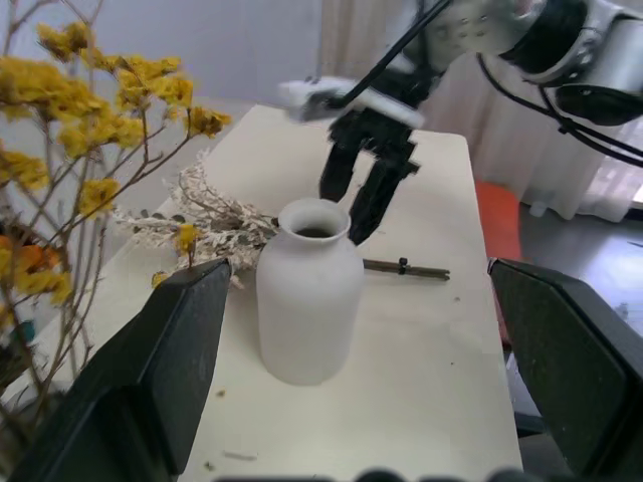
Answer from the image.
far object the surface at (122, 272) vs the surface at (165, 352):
The surface at (122, 272)
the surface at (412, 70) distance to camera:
12.4 inches
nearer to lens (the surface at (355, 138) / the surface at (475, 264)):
The surface at (355, 138)
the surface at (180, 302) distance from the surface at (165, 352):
0.4 inches
